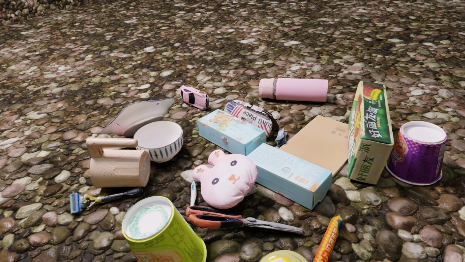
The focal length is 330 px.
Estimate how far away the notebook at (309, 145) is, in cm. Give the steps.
Edges: (295, 134), (346, 161)
True size across the line of sight ≈ 14.1 cm
Apparent size = √((346 - 295)² + (161 - 134)²) = 58 px
Depth = focal length · true size / apparent size = 330 · 14.1 / 58 = 80.2 cm
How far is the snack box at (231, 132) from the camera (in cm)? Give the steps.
Edges: (198, 119), (258, 146)
True size across the line of sight ≈ 16.3 cm
Apparent size = √((258 - 198)² + (146 - 119)²) = 66 px
Depth = focal length · true size / apparent size = 330 · 16.3 / 66 = 81.5 cm
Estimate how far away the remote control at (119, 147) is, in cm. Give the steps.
Edges: (103, 147), (135, 146)
True size across the line of sight ≈ 7.6 cm
Apparent size = √((135 - 103)² + (147 - 146)²) = 32 px
Depth = focal length · true size / apparent size = 330 · 7.6 / 32 = 78.4 cm
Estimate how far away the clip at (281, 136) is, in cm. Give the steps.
Edges: (284, 128), (277, 145)
True size across the line of sight ≈ 4.5 cm
Apparent size = √((284 - 277)² + (145 - 128)²) = 18 px
Depth = focal length · true size / apparent size = 330 · 4.5 / 18 = 82.5 cm
